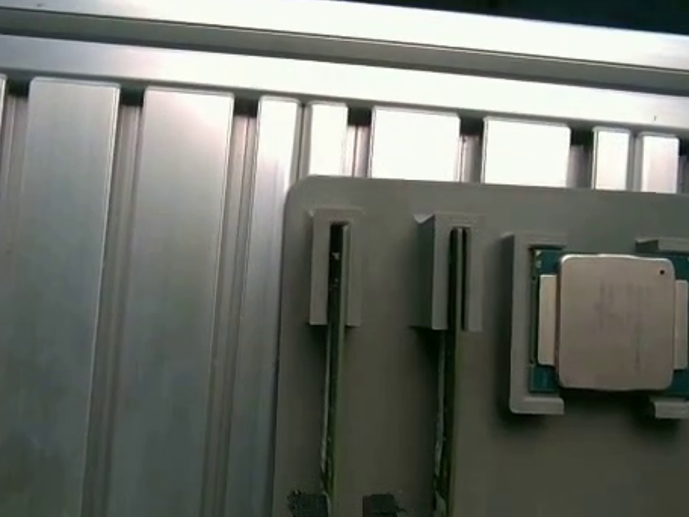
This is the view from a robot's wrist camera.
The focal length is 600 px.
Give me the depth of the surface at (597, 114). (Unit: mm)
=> 219 mm
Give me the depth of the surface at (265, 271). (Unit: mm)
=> 205 mm
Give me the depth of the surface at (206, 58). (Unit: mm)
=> 210 mm
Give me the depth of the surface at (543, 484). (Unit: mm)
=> 196 mm
